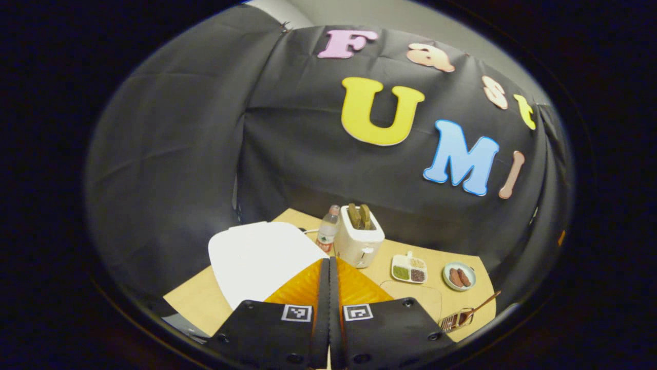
how far is the point at column 458, row 174 from the point at column 431, row 243 in real life
Report lengths in mm. No need to be exact. Just the number.
437
I'd like to know which is nearer the camera: the point at column 219, row 217 or the point at column 458, row 174.
point at column 458, row 174
Compare the depth of the point at column 207, row 149 and the point at column 404, row 237. Which is farther?
point at column 404, row 237
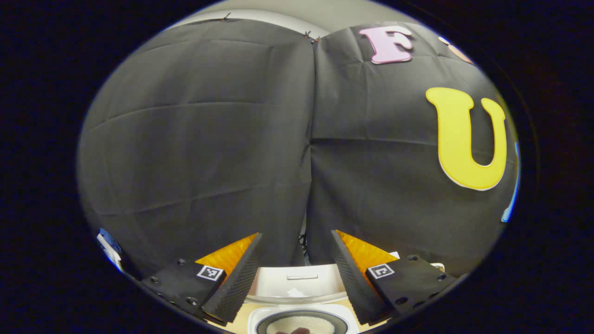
how far is the point at column 377, row 207 from the point at column 404, row 186 in real life
Report lengths in mm. No need to be exact. Just the number.
145
I'd like to know which is nearer the camera: the point at column 377, row 207 or the point at column 404, row 186.
point at column 404, row 186
Compare the depth of the point at column 260, row 228 and the point at column 386, row 118. Which is farther?
point at column 260, row 228
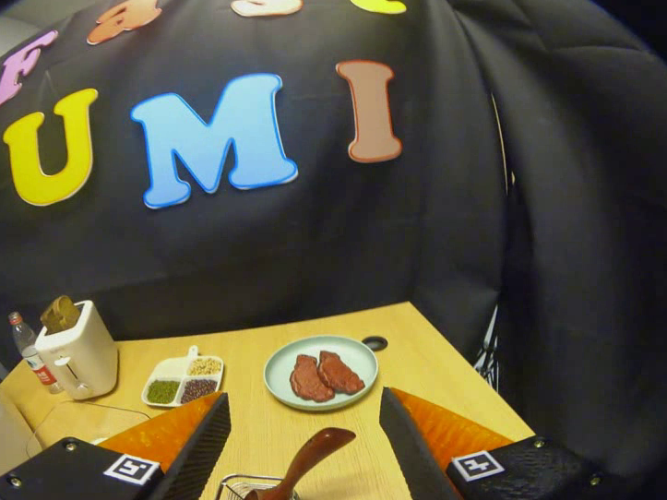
how far is the point at column 86, row 339 from the point at column 370, row 465 in real life
Report lengths in mm. No need to be exact. Just the number.
552
I'd like to know which is nearer the camera: the point at column 357, row 276 or the point at column 86, row 339.
point at column 86, row 339
Compare the depth of the point at column 489, row 139 and the point at column 370, row 465. Which is farther?
point at column 489, row 139
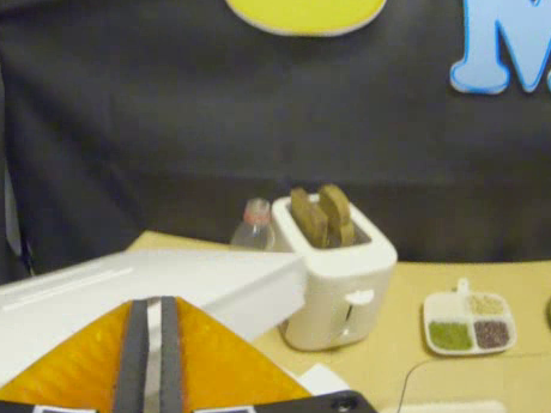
how far is the point at column 309, row 304 from the point at column 385, row 119 in real life
Report lengths in mm. No need to be exact. Just the number.
385
I'd like to know which is nearer the camera: the point at column 459, row 95 or the point at column 309, row 304.
point at column 309, row 304
